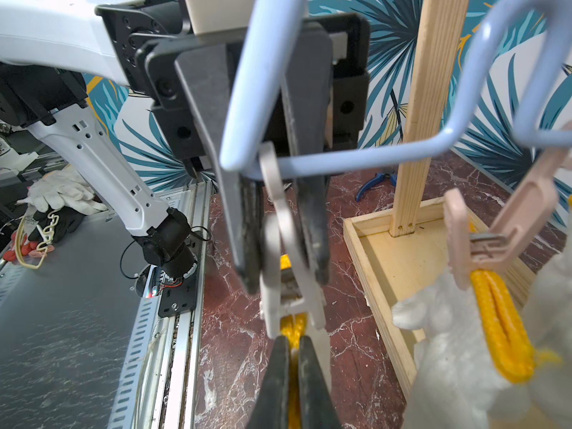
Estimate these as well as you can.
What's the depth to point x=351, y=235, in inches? 18.4
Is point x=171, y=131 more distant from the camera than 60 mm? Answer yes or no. yes
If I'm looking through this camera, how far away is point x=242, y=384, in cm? 37.7
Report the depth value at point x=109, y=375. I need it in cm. 41.8
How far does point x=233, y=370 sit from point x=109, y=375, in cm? 21.5
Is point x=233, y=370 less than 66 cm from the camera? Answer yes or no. yes
